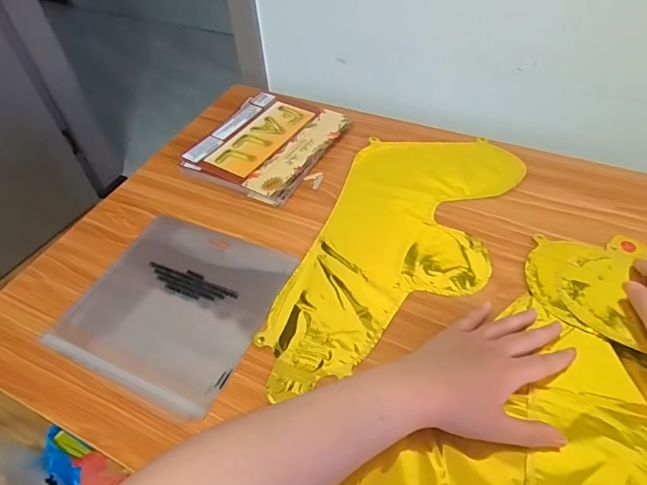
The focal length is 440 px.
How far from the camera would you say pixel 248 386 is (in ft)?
1.335

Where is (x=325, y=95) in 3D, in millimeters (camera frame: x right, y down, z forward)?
(4, -351, 1055)

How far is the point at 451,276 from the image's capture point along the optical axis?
475 mm

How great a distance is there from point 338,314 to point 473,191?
0.247 meters

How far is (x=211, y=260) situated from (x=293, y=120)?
0.259 metres

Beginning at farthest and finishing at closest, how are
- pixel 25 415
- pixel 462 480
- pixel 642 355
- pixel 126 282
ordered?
pixel 25 415 → pixel 126 282 → pixel 642 355 → pixel 462 480

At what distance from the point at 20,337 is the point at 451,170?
0.548 meters

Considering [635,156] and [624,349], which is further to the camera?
[635,156]

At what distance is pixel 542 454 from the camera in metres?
0.357

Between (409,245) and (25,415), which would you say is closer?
(409,245)

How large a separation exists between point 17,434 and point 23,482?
0.415 m

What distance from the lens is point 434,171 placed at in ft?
1.891

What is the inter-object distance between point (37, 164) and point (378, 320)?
110.9 centimetres

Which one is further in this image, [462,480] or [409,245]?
[409,245]

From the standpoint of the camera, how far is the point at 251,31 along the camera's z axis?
847mm

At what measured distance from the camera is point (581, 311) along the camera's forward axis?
440mm

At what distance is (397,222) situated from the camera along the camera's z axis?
0.530 m

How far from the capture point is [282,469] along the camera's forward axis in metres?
0.317

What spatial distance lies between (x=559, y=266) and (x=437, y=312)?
0.145 m

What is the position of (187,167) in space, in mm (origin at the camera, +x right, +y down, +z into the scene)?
(-182, -100, 596)

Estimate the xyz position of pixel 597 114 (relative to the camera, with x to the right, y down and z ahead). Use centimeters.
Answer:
(59.4, -27.8, 96.2)

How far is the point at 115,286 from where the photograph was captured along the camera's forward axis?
484 millimetres

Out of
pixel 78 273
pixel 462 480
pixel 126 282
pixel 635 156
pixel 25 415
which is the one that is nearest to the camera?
pixel 462 480
